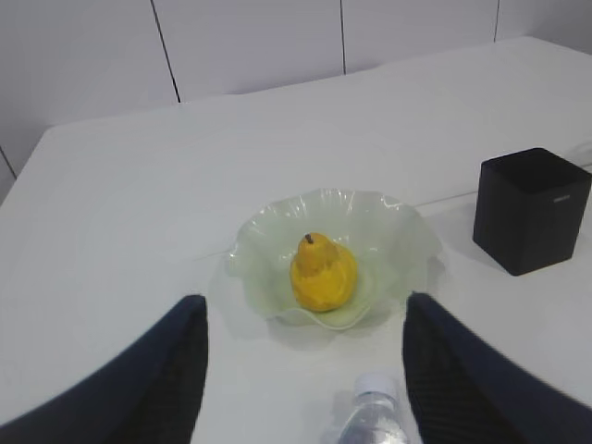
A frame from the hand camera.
tool tip to the bottle at pixel (373,425) (centimeters) ... 23.5
